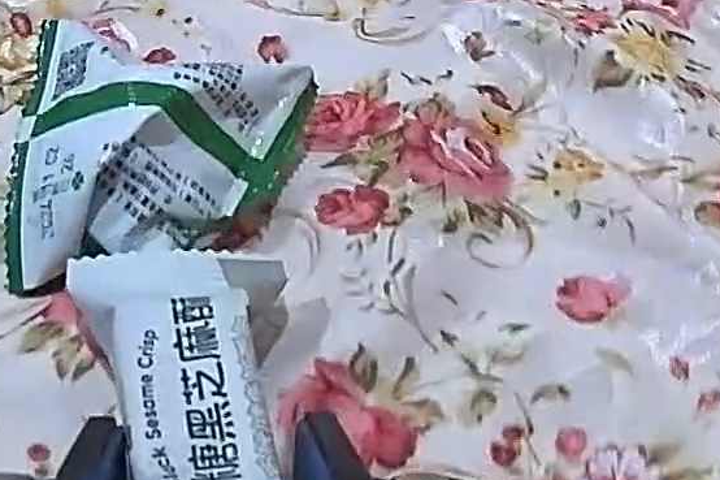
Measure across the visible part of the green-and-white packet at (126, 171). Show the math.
Physical span: about 5.4 cm
Edge pixels: (15, 151), (264, 198)
Apparent span = sqrt((264 - 15)^2 + (198 - 151)^2) = 253 px
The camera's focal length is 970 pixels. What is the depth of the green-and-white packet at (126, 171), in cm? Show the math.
Distance = focal length * physical span / apparent span = 970 * 5.4 / 253 = 20.7 cm
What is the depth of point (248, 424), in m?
0.133
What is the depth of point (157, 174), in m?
0.195
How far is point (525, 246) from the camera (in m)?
0.202
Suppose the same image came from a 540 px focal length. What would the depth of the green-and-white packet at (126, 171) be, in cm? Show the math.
Distance = focal length * physical span / apparent span = 540 * 5.4 / 253 = 11.5 cm
